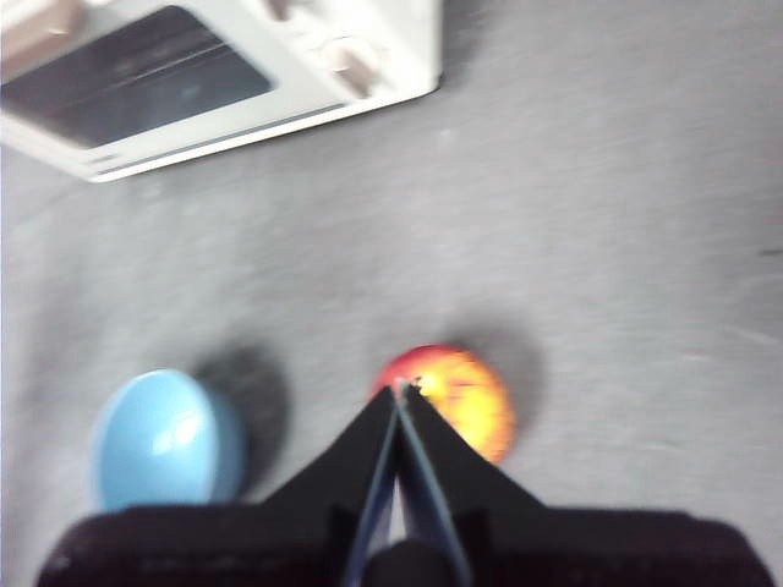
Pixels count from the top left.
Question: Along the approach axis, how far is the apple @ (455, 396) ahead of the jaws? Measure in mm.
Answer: 124 millimeters

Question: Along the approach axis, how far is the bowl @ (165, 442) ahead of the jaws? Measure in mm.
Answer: 246 millimeters

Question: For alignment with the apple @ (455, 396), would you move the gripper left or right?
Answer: Right

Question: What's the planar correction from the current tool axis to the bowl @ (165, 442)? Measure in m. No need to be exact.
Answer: 0.18 meters left; 0.19 meters down

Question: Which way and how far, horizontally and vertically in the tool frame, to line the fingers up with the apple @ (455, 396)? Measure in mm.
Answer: 28 millimeters right; 77 millimeters down

